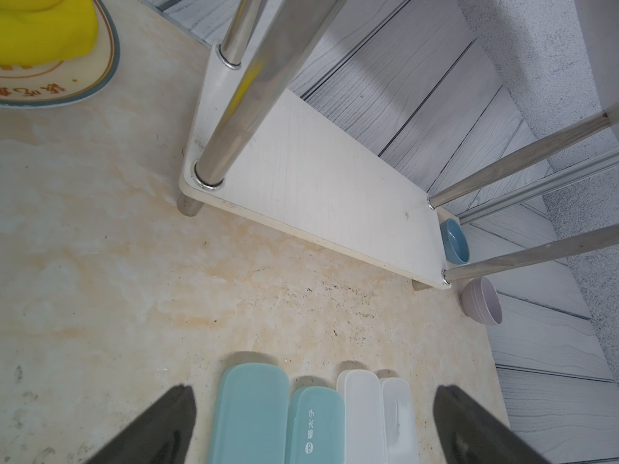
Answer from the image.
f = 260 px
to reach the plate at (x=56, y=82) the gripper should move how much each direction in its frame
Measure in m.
left 0.22 metres, up 0.11 metres, forward 0.21 metres
